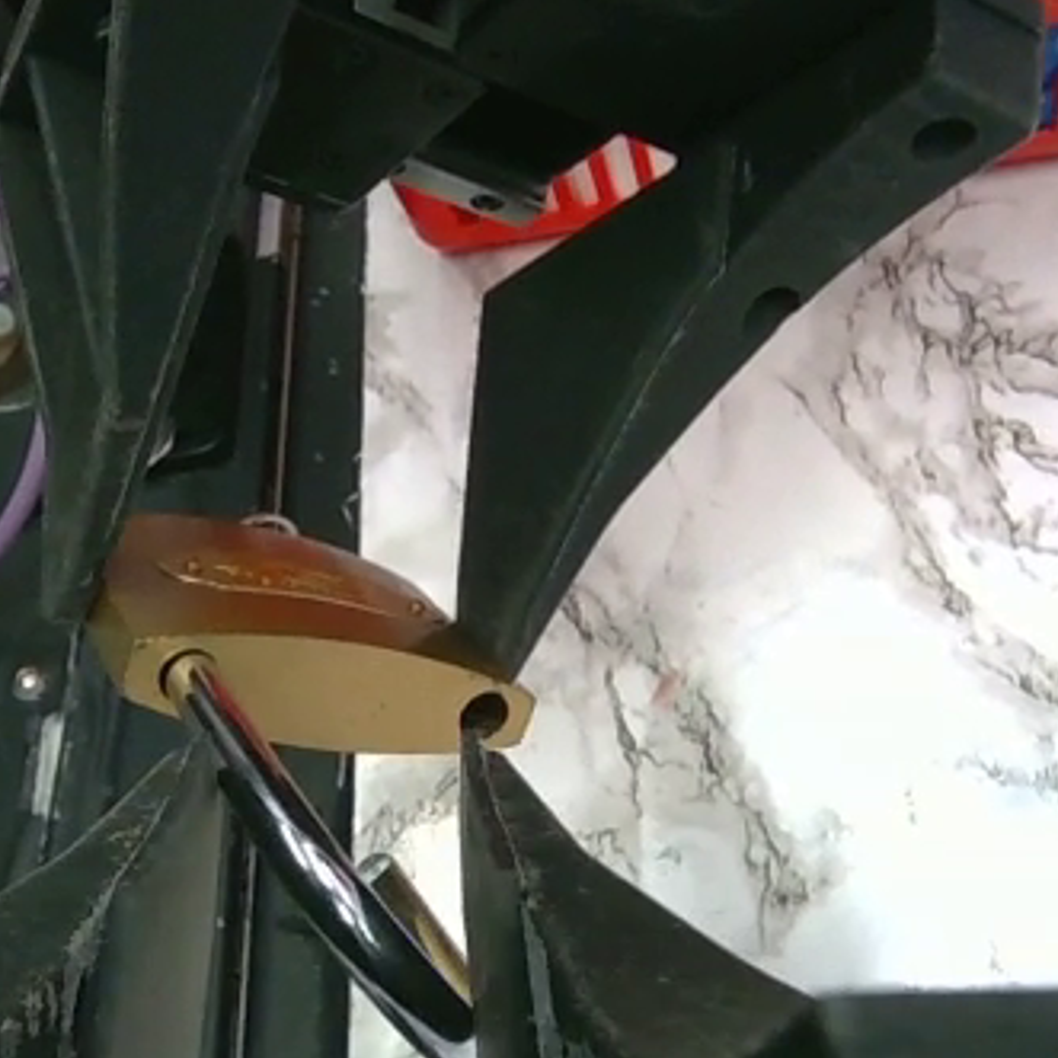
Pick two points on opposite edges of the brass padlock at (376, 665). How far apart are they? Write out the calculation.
Actual size ≈ 6.7 cm
Edges: (105, 589), (532, 709)
Size in pixels = √((532 - 105)² + (709 - 589)²) = 444 px
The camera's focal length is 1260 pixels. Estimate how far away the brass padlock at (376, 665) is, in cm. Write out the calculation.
Distance = focal length × actual size / size in pixels = 1260 × 6.7 / 444 = 19.0 cm
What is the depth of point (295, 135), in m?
0.195
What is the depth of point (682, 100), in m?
0.175
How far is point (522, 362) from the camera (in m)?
0.215
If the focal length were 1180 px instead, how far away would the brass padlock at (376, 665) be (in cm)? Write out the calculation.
Distance = focal length × actual size / size in pixels = 1180 × 6.7 / 444 = 17.8 cm
